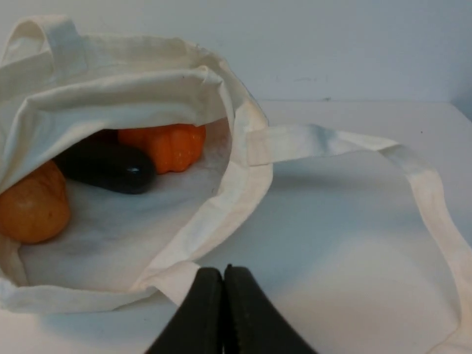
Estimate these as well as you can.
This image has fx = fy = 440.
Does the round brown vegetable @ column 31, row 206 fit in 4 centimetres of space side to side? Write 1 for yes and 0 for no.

0

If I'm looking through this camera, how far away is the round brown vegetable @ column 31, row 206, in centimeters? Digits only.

31.9

